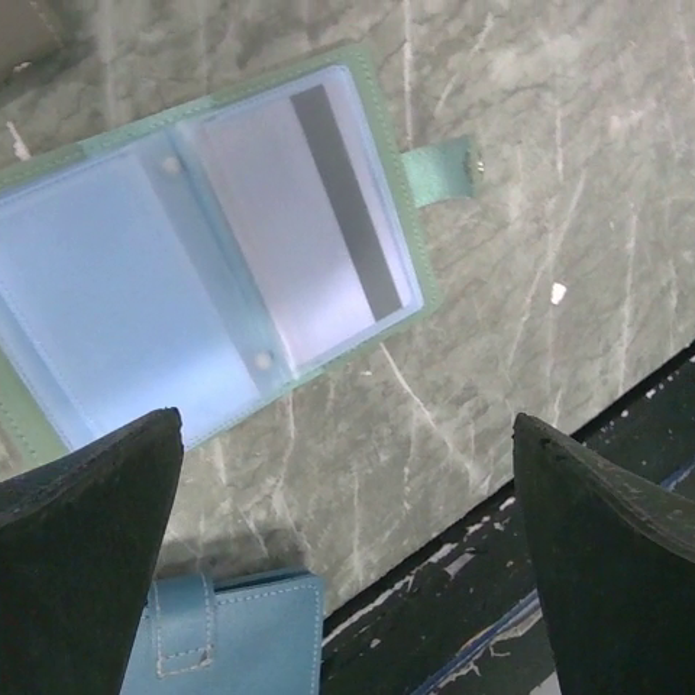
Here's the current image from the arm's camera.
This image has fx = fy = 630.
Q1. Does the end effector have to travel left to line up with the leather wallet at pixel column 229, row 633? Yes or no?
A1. yes

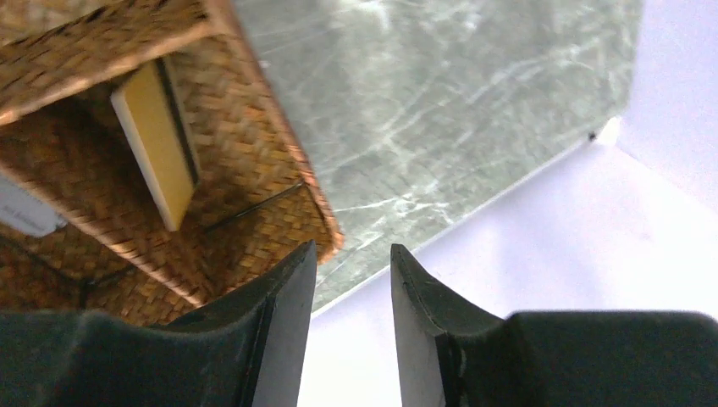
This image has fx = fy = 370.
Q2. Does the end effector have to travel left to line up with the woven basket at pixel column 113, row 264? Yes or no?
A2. yes

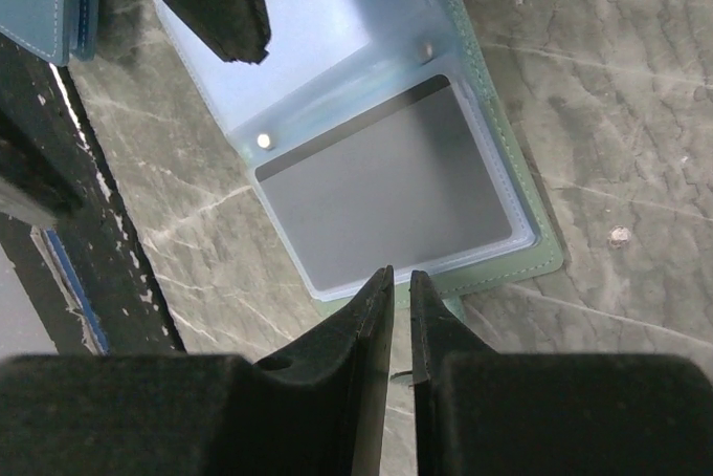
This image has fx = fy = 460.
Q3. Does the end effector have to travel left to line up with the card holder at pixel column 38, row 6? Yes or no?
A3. yes

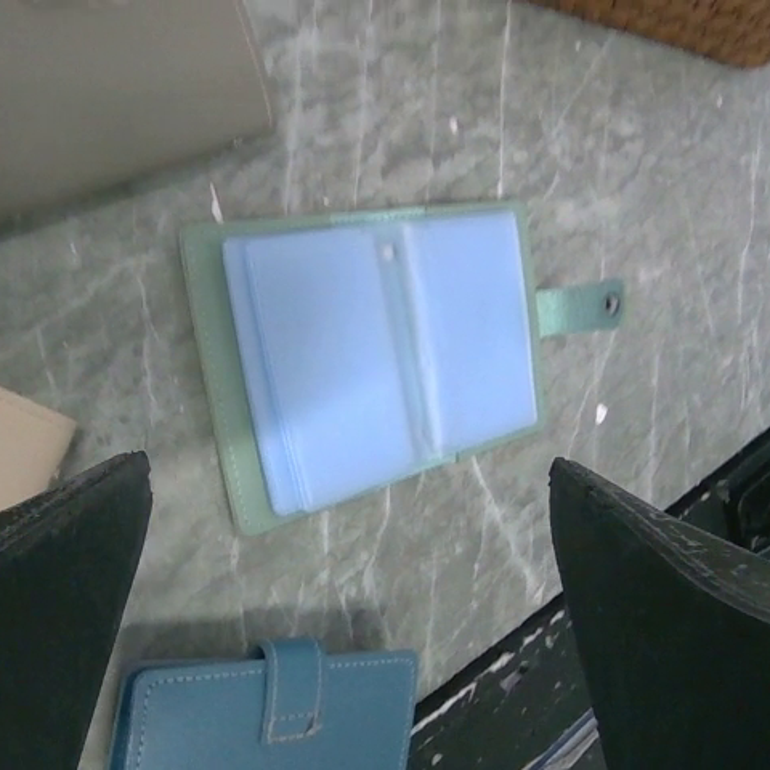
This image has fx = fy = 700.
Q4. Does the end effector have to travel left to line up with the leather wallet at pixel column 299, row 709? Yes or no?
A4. yes

